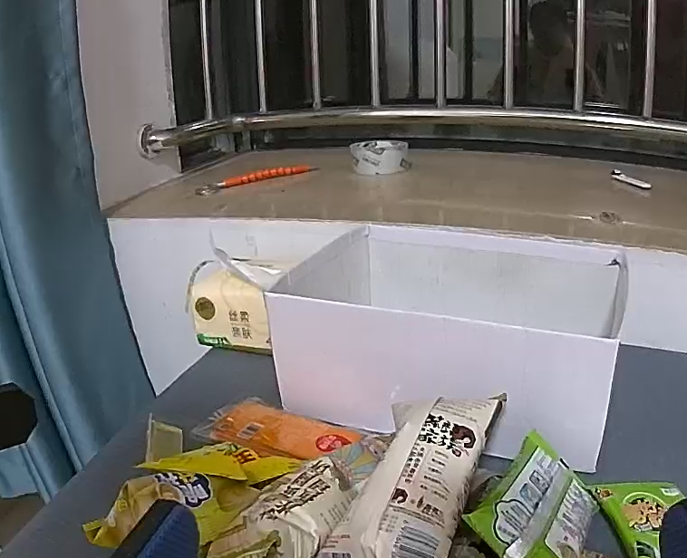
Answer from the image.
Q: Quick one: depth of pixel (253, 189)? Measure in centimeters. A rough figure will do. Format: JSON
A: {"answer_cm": 87}
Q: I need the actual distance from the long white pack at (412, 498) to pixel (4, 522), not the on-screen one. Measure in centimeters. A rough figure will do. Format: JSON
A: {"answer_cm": 120}
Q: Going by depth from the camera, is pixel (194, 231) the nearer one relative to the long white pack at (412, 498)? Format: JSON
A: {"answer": false}
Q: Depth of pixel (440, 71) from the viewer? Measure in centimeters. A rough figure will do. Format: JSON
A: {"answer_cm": 98}
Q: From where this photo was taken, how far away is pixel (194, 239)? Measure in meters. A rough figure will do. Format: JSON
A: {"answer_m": 0.76}
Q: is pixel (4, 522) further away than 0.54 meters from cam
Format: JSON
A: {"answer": true}
